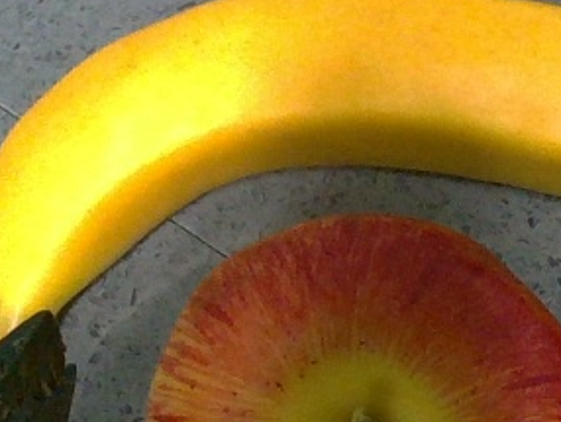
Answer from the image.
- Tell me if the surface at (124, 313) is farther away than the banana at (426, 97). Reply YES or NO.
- YES.
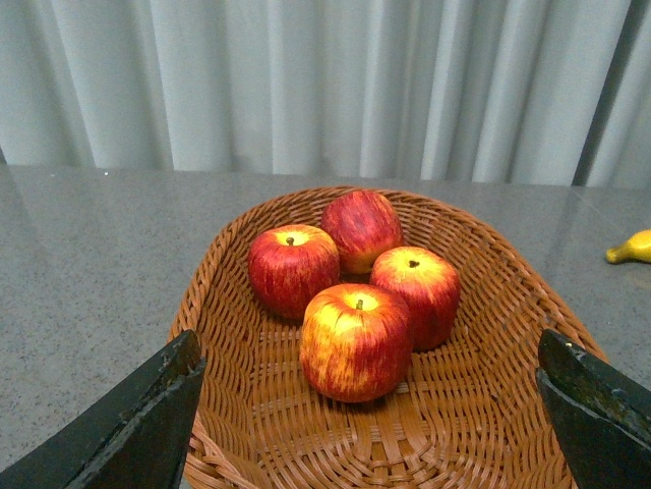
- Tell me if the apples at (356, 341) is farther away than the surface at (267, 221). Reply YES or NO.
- NO.
